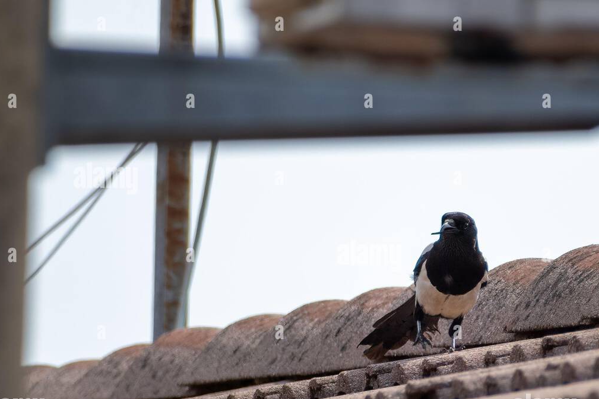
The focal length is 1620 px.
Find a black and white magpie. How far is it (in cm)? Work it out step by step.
Location: (436, 290)
Endpoints: (379, 359), (476, 225)
Size in the image = sqrt((476 - 379)^2 + (359 - 225)^2) = 165 px
True size ≈ 29.1 cm
Depth = focal length * true size / size in the image = 1620 * 29.1 / 165 = 285.7 cm
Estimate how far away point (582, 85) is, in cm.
142.0
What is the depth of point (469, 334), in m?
2.756
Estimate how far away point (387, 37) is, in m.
1.397
